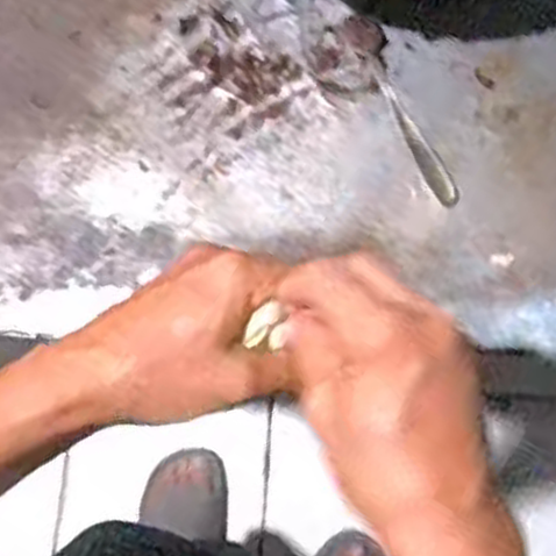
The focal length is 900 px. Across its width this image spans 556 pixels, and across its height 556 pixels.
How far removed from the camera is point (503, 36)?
687 mm

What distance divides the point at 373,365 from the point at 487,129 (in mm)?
370

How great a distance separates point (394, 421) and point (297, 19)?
1.429 feet

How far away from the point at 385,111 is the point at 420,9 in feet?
0.280

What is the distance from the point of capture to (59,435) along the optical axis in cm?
40.4

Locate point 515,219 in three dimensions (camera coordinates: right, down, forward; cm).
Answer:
(18.0, -4.4, 66.4)

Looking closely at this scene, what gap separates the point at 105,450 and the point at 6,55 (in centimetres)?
73.3

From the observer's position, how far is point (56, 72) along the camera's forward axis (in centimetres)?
72.0

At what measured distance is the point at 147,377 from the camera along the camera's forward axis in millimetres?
409

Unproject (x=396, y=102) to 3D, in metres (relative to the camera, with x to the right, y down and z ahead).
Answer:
(0.092, -0.137, 0.689)

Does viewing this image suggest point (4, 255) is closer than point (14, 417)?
No

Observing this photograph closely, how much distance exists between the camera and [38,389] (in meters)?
0.404

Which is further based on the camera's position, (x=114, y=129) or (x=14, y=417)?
(x=114, y=129)

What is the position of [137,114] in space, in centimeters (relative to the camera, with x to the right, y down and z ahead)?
(-10.8, -12.8, 70.9)

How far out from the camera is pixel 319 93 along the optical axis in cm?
69.8

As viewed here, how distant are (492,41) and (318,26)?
0.459ft

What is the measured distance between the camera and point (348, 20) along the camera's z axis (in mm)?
699

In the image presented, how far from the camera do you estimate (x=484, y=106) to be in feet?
2.232

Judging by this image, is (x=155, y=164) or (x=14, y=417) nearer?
(x=14, y=417)

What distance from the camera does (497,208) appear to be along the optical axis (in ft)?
2.192

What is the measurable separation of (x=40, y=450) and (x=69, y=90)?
0.386 meters
